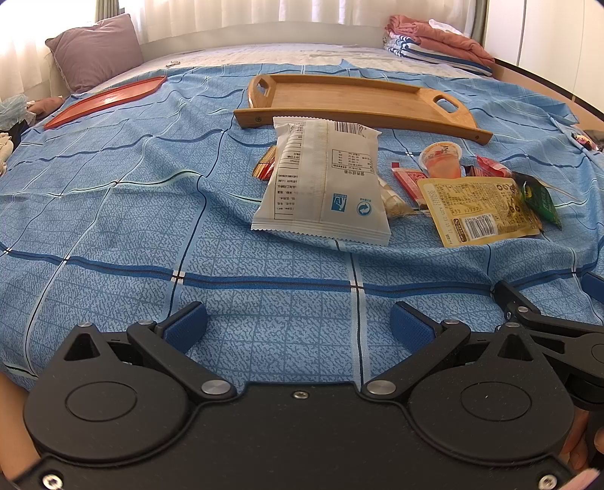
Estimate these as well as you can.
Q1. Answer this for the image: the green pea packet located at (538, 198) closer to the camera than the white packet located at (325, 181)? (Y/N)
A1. N

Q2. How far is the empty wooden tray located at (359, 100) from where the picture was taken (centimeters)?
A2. about 43.1cm

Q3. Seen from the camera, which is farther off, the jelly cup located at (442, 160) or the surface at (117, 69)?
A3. the surface at (117, 69)

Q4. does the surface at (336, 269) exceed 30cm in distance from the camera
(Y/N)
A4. N

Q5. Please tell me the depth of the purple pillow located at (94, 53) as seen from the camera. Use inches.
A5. about 34.6in

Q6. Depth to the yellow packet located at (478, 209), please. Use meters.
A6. about 0.193m

